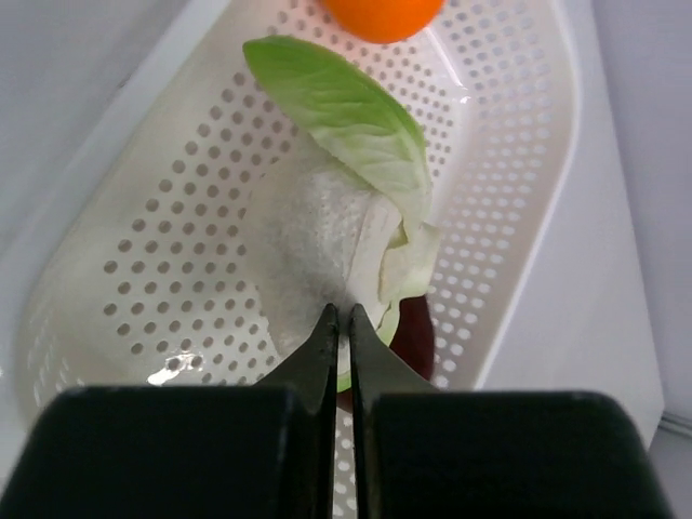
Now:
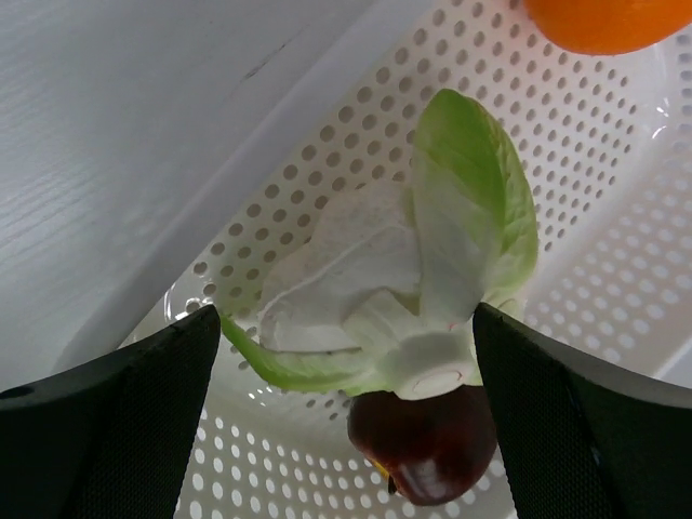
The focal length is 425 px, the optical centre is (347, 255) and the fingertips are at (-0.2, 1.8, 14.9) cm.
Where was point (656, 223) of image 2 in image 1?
[488, 171]
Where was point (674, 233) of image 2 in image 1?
[502, 174]
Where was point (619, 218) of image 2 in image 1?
[462, 175]
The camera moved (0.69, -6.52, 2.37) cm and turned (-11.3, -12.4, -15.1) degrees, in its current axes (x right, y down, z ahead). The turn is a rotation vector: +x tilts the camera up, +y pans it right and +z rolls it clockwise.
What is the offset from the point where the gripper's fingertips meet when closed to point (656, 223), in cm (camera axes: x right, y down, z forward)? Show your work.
Same point in image 1: (488, 171)
Lens distortion: small
Without the rotation = (488, 171) rotated by (11.3, 12.4, 15.1) degrees = (644, 126)
Shift in y = 126 - 223 = -97 px
Pixels from centre = 126 - 255 = -129 px
Depth = (focal length · move down - pixels from centre · move ahead) / shift = (425 · (-6.52) - (-129) · 2.37) / (-97) = (-2771 - (-305.73)) / (-97) = -2465.27 / (-97) = 25.4 cm
Right of the camera ≈ 18.8 cm
Down from the camera ≈ -1.9 cm
Offset = (right, down, depth) - fingertips = (18.8, -1.9, 25.4) - (-0.2, 1.8, 14.9) = (19.0, -3.7, 10.5) cm
Is that point where the fingertips would close? no
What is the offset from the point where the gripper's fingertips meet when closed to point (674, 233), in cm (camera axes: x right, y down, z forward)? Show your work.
Same point in image 1: (502, 174)
Lens distortion: small
Without the rotation = (502, 174) rotated by (11.3, 12.4, 15.1) degrees = (660, 133)
Shift in y = 133 - 233 = -100 px
Pixels from centre = 133 - 255 = -122 px
Depth = (focal length · move down - pixels from centre · move ahead) / shift = (425 · (-6.52) - (-122) · 2.37) / (-100) = (-2771 - (-289.14)) / (-100) = -2481.86 / (-100) = 24.8 cm
Right of the camera ≈ 19.4 cm
Down from the camera ≈ -1.2 cm
Offset = (right, down, depth) - fingertips = (19.4, -1.2, 24.8) - (-0.2, 1.8, 14.9) = (19.6, -3.0, 9.9) cm
Is that point where the fingertips would close? no
